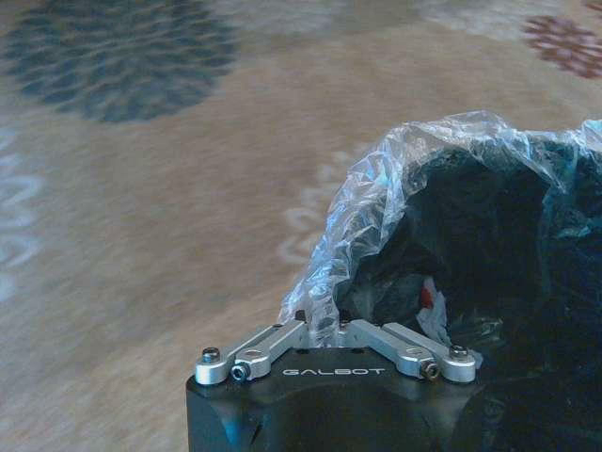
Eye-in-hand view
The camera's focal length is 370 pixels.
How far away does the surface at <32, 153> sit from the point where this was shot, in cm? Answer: 52.0
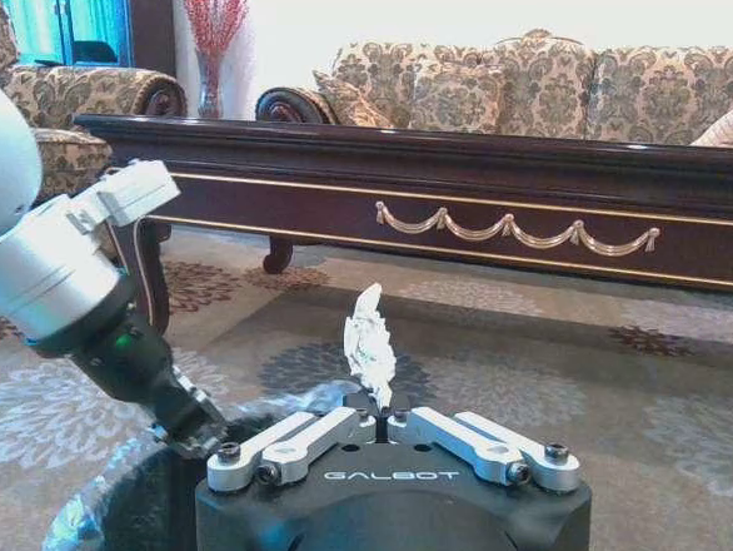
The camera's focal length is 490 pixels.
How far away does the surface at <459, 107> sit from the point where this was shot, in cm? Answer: 231.4
